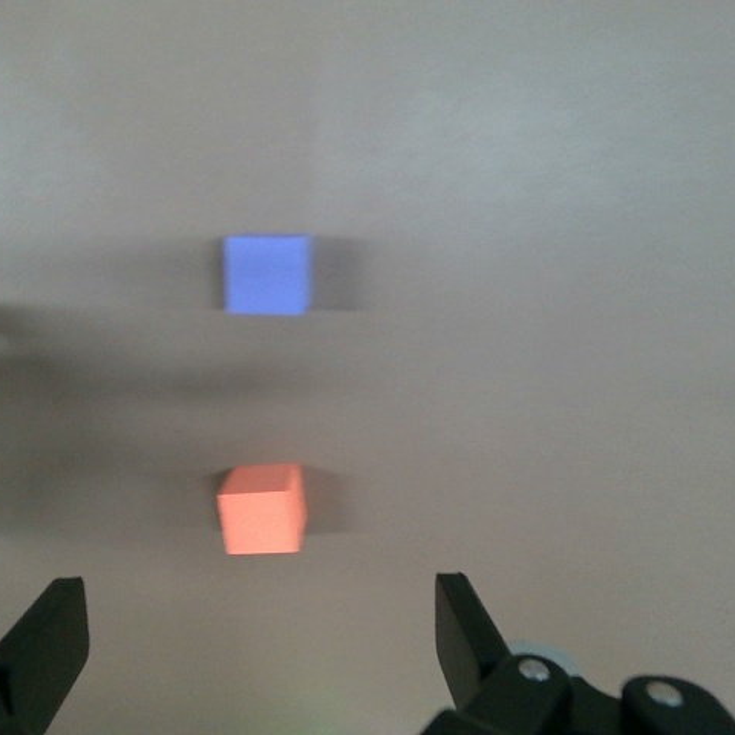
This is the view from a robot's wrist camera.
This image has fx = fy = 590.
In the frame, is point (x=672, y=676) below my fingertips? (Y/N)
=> Y
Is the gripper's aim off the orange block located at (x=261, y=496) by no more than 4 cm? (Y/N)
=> N
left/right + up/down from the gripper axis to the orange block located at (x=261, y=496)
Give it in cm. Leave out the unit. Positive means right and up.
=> [-2.0, -9.0]
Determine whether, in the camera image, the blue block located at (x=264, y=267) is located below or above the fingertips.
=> above
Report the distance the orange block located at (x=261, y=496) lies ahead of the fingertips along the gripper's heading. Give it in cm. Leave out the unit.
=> 34.1
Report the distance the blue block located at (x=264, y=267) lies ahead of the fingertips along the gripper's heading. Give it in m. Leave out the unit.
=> 0.299
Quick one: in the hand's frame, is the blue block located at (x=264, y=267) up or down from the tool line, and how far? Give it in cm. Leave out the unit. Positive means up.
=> 10.4
